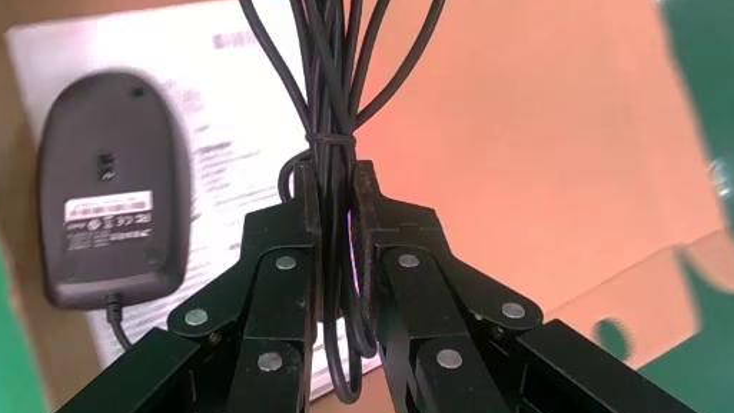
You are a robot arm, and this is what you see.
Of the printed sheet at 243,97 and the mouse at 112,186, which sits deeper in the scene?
the printed sheet
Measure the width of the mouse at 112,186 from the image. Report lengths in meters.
0.060 meters
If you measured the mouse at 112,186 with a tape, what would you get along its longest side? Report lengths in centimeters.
10.9 centimeters
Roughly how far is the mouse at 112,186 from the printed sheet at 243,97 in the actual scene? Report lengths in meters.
0.094 meters
